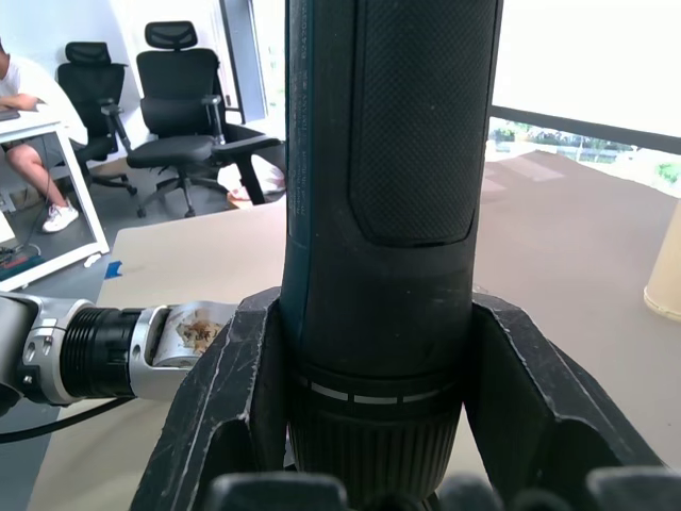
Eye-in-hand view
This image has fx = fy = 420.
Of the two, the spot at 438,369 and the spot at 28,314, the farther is the spot at 28,314.
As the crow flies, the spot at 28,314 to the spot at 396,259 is 29.6 centimetres.
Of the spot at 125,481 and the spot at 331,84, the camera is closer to the spot at 331,84.
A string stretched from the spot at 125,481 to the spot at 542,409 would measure 29.4 centimetres.
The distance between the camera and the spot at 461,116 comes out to 6.4 centimetres.
